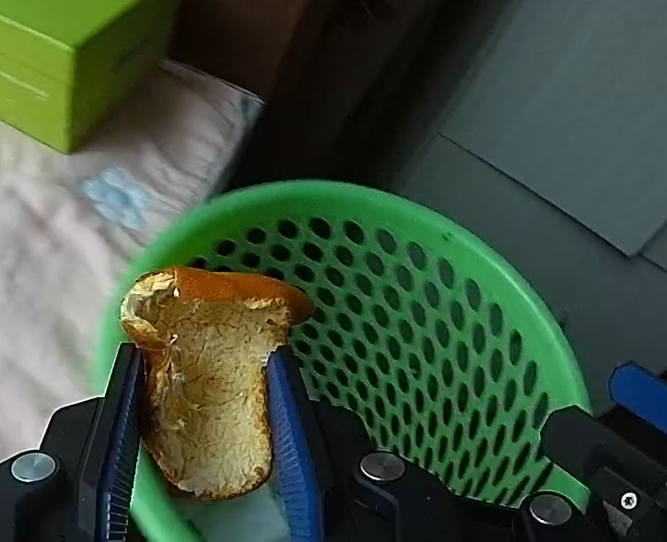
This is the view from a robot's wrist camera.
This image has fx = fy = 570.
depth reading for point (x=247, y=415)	11 cm
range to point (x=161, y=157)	36 cm
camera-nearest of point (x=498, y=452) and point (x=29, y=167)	Point (x=29, y=167)
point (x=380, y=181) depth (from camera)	82 cm
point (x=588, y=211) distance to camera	74 cm
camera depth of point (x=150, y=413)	11 cm
